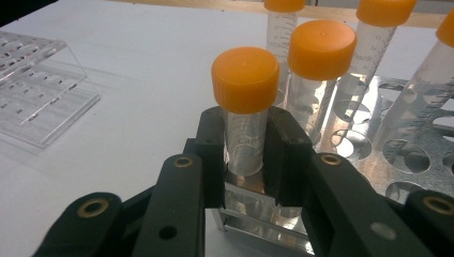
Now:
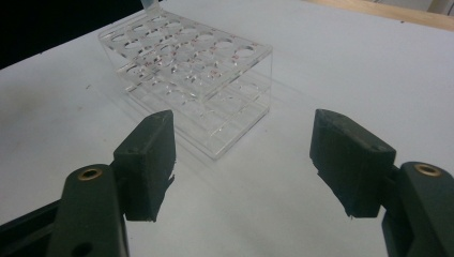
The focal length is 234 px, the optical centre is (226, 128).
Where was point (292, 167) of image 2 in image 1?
[111, 135]
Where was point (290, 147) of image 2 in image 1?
[113, 121]
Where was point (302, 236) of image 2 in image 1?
[108, 182]
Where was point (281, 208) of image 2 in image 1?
[94, 167]
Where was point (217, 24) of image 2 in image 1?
[69, 35]
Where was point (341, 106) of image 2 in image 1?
[161, 82]
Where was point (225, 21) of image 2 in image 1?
[77, 32]
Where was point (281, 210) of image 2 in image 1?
[94, 169]
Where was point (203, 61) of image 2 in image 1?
[0, 61]
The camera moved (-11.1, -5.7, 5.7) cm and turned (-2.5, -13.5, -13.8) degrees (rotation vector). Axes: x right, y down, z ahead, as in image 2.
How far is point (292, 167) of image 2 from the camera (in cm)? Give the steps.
Same point in image 1: (111, 135)
Lens distortion: small
With the camera's turn undone = (111, 135) rotated by (2.5, 13.5, 13.8) degrees = (175, 106)
Shift in x = 175 - 292 = -117 px
Pixels from centre = 175 - 226 = -51 px
Depth = (focal length · move right - pixels from centre · move ahead) / shift = (234 · (-11.1) - (-51) · 5.7) / (-117) = (-2597.4 - (-290.7)) / (-117) = -2306.7 / (-117) = 19.7 cm
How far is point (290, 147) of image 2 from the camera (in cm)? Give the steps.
Same point in image 1: (113, 121)
Lens distortion: small
With the camera's turn undone = (113, 121) rotated by (2.5, 13.5, 13.8) degrees = (180, 93)
Shift in x = 180 - 290 = -110 px
Pixels from centre = 180 - 226 = -46 px
Depth = (focal length · move right - pixels from centre · move ahead) / shift = (234 · (-11.1) - (-46) · 5.7) / (-110) = (-2597.4 - (-262.2)) / (-110) = -2335.2 / (-110) = 21.2 cm
